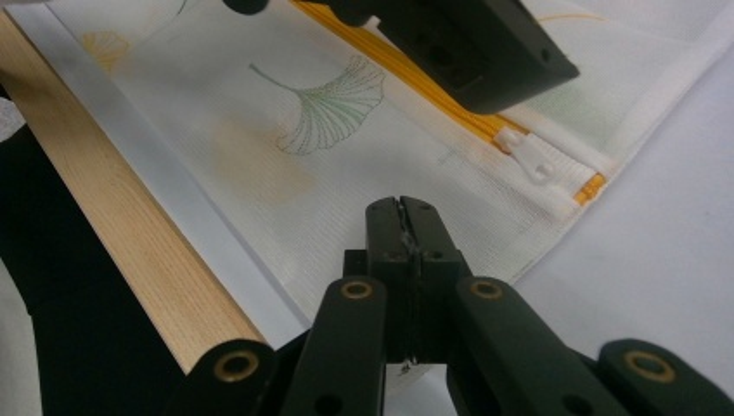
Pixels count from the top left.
Prompt: What's the as-the-crow-flies distance from the point at column 535, row 108 to the point at column 160, row 352?
a) 76.5 cm
b) 36.2 cm
c) 17.1 cm
Response: c

Prompt: At what distance from the camera does the point at column 535, row 108 appear?
a) 13.8 cm
b) 7.1 cm
c) 3.6 cm
d) 1.9 cm
Response: a

Prompt: How far is the point at column 639, row 132 from where the picture was taken?
a) 6.8 cm
b) 12.9 cm
Response: b

Prompt: How much distance separates the camera from the point at column 160, row 352?
a) 14.6 cm
b) 21.8 cm
Response: a

Prompt: Of the point at column 599, row 309 and the point at column 397, row 323, which has the smaller depth?
a) the point at column 397, row 323
b) the point at column 599, row 309
Response: a

Prompt: Give me the direct distance from the point at column 47, row 297 to the point at column 397, row 323.
a) 24.8 cm
b) 17.4 cm
Response: b

